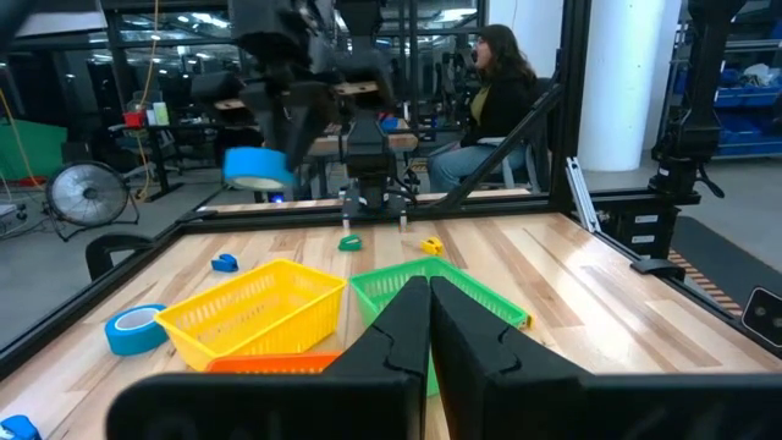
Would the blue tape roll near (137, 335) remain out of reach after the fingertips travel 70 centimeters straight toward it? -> No
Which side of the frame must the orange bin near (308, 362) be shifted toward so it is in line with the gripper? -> Right
